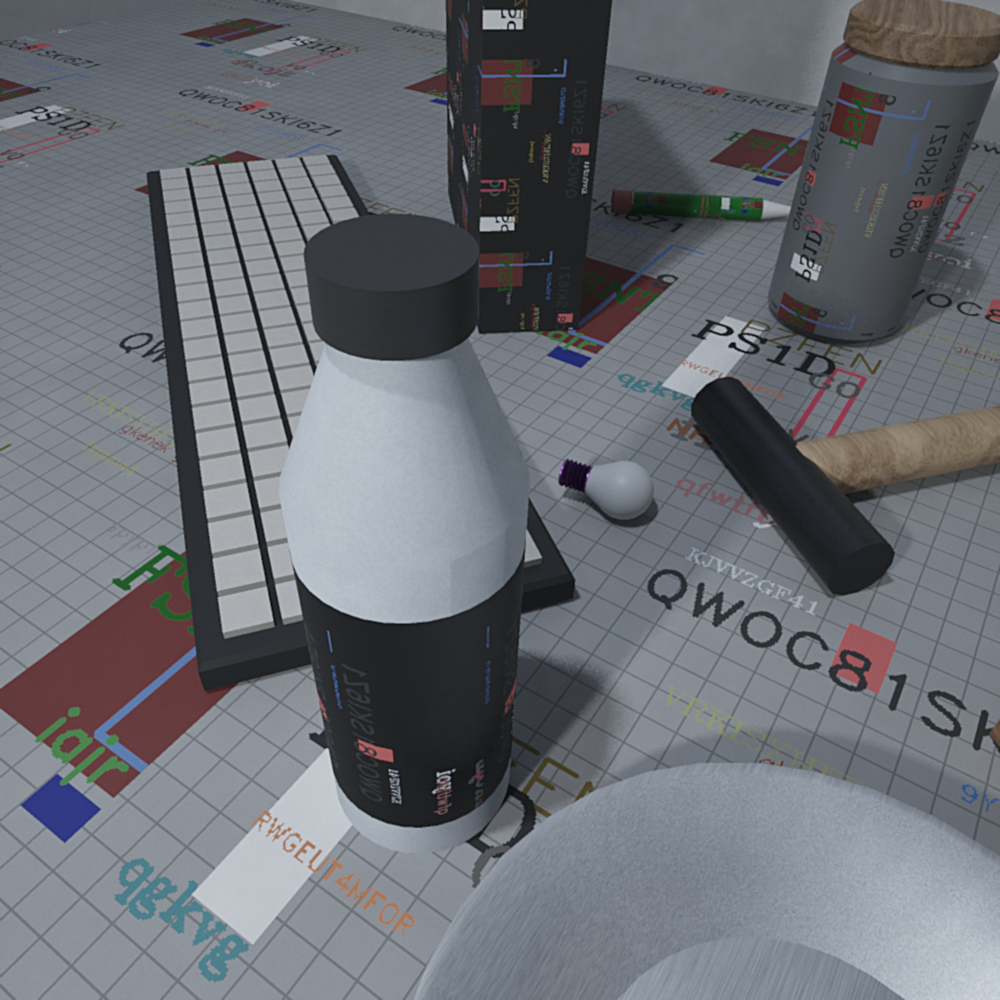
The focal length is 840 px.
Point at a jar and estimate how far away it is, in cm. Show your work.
Position in the image: (882, 164)
Edges: (809, 139), (951, 193)
Size in pixels = √((951 − 809)² + (193 − 139)²) = 152 px
Real size ≈ 7.1 cm
Depth = focal length × real size ÷ size in pixels = 840 × 7.1 ÷ 152 = 39.2 cm
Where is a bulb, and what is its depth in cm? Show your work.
Position in the image: (611, 486)
Edges: (571, 488), (653, 491)
Size in pixels = √((653 − 571)² + (491 − 488)²) = 82 px
Real size ≈ 3.3 cm
Depth = focal length × real size ÷ size in pixels = 840 × 3.3 ÷ 82 = 33.8 cm
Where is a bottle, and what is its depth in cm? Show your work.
Position in the image: (407, 533)
Edges: (285, 526), (525, 540)
Size in pixels = √((525 − 285)² + (540 − 526)²) = 240 px
Real size ≈ 4.9 cm
Depth = focal length × real size ÷ size in pixels = 840 × 4.9 ÷ 240 = 17.1 cm
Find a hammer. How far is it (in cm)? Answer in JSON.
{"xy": [841, 463], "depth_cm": 33.8}
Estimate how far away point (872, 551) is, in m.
0.300
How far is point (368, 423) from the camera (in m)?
0.150
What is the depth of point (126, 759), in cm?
25.6
